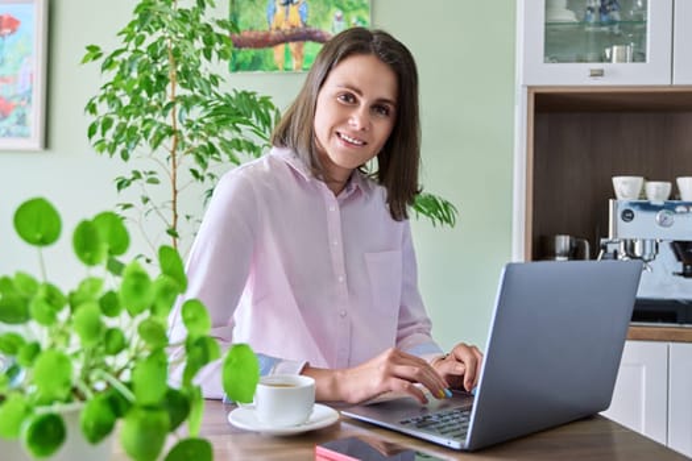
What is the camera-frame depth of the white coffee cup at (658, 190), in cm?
244.9
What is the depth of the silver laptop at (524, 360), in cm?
94.0
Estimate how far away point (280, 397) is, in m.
0.949
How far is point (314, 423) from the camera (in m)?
0.976
